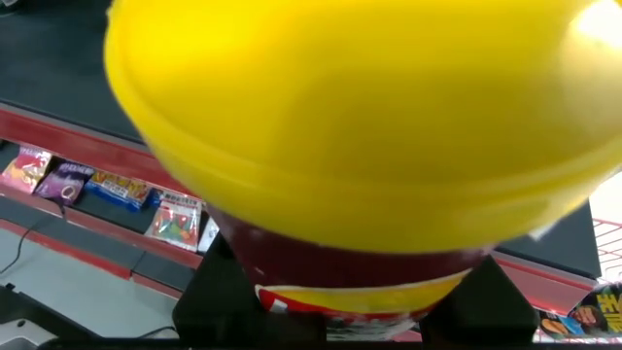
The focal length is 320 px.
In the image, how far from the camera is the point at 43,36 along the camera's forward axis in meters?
0.44

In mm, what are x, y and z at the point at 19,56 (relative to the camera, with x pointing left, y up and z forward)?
(378, 155, 419)

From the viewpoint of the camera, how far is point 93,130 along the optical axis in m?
0.35

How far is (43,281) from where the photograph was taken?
112.2 cm

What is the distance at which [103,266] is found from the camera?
109.8cm

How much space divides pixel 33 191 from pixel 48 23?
506mm

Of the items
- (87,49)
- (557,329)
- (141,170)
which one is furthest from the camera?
(557,329)

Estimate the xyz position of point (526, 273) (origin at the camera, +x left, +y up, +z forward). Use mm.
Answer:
(-177, -80, 260)

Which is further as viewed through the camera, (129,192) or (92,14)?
(129,192)

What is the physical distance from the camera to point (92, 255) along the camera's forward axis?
110.1 cm

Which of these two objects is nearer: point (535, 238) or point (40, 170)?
point (535, 238)

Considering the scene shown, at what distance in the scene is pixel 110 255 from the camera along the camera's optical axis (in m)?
1.10

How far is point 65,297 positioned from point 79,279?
67 millimetres

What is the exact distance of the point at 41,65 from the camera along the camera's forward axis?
16.11 inches

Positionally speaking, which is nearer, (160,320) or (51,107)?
(51,107)

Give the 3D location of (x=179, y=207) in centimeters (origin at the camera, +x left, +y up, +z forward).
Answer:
(29.2, -7.3, 72.2)

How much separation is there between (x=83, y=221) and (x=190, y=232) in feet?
0.96

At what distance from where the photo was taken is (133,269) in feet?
3.55

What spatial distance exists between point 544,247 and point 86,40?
584 millimetres

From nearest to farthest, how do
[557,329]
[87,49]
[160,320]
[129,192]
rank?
[87,49] < [557,329] < [129,192] < [160,320]

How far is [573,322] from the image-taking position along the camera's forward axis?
1.592ft

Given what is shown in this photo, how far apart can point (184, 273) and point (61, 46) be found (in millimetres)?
812
